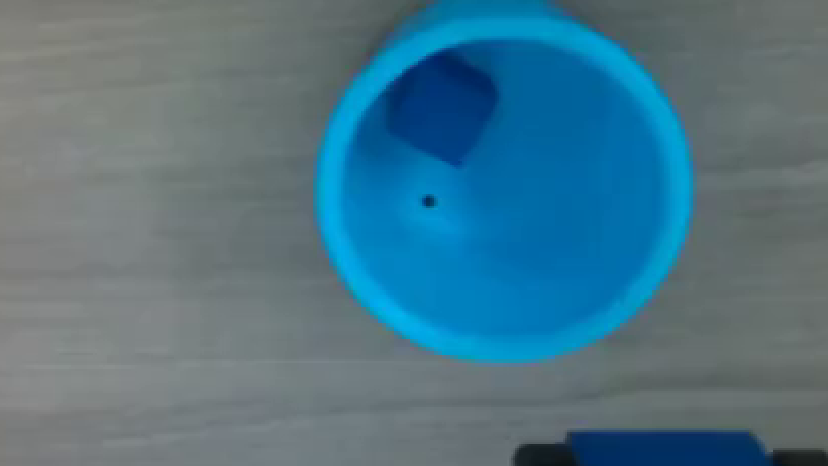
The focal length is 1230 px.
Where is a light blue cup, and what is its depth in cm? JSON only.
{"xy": [513, 253], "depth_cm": 39.0}
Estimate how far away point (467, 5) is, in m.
0.353
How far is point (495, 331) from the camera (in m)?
0.344
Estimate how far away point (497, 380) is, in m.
0.426
